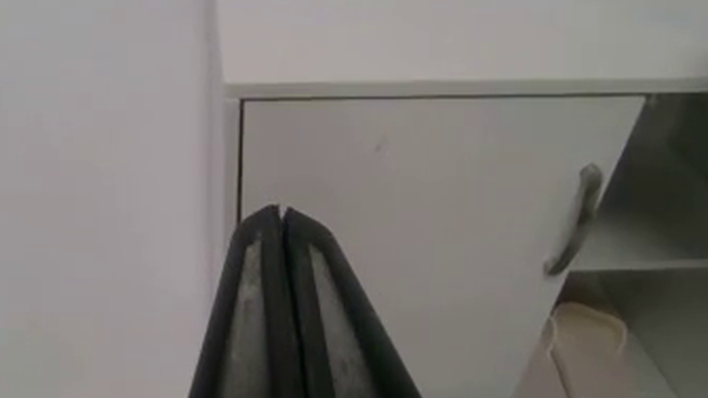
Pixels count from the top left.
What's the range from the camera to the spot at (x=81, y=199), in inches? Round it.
27
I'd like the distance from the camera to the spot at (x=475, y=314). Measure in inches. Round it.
20
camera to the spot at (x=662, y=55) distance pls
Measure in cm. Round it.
44
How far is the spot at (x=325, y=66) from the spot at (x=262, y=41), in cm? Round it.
4
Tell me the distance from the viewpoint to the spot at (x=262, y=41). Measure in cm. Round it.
39
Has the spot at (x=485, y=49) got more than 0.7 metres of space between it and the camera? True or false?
False
